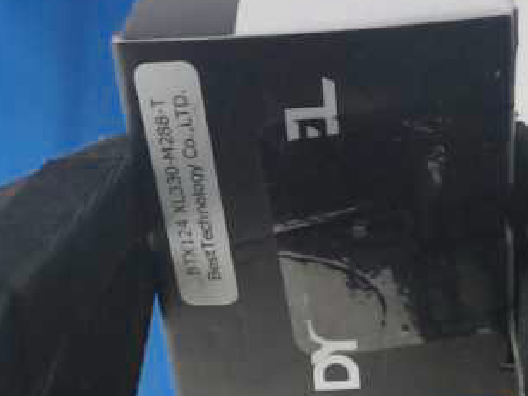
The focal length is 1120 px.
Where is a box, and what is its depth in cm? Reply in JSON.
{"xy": [315, 62], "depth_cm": 13.1}
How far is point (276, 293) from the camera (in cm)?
14.8
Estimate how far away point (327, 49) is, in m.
0.130
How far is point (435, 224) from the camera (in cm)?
14.1
